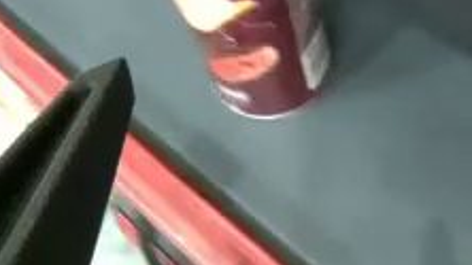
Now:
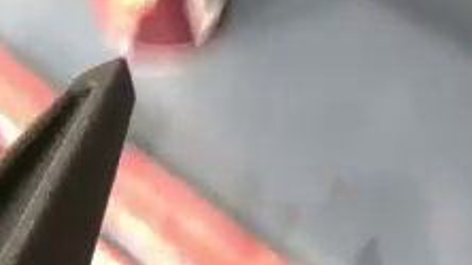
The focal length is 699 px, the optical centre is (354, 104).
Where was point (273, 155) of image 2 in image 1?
[342, 202]
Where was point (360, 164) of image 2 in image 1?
[424, 214]
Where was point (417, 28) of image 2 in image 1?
out of view
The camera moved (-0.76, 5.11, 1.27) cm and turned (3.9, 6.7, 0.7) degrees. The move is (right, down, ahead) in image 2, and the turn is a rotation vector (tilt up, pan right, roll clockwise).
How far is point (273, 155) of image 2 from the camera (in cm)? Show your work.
Same point in image 1: (342, 202)
Lens distortion: small
With the camera's turn undone = (342, 202) rotated by (-3.9, -6.7, -0.7) degrees = (261, 253)
Parallax in y = 253 - 155 = 98 px
Pixels from centre = 253 - 104 = 149 px
Depth = (focal length * move down - pixels from centre * move ahead) / parallax = (699 * 5.11 - 149 * 1.27) / 98 = (3571.89 - 189.23) / 98 = 3382.66 / 98 = 34.5 cm
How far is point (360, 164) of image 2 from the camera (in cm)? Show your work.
Same point in image 1: (424, 214)
Lens distortion: small
With the camera's turn undone = (424, 214) rotated by (-3.9, -6.7, -0.7) degrees = (344, 262)
Parallax in y = 262 - 164 = 98 px
Pixels from centre = 262 - 104 = 158 px
Depth = (focal length * move down - pixels from centre * move ahead) / parallax = (699 * 5.11 - 158 * 1.27) / 98 = (3571.89 - 200.66) / 98 = 3371.23 / 98 = 34.4 cm
